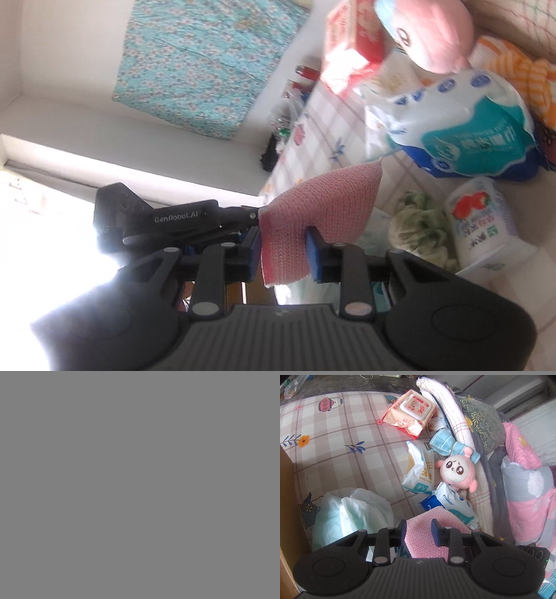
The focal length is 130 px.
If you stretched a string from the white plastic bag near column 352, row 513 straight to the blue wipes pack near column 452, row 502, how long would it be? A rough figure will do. 0.19 m
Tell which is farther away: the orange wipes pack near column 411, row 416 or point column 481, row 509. I think point column 481, row 509.
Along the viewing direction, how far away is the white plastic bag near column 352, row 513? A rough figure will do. The camera is 0.15 m from the white plastic bag near column 352, row 513.
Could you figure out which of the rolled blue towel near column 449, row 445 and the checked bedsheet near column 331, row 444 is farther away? That's the rolled blue towel.
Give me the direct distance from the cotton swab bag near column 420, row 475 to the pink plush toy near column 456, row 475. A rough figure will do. About 0.09 m apart.
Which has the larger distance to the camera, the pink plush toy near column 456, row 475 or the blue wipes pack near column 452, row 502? The pink plush toy, I'd say.
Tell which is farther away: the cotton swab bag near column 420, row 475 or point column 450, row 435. I think point column 450, row 435.
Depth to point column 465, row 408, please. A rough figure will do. 0.40 m from the camera.
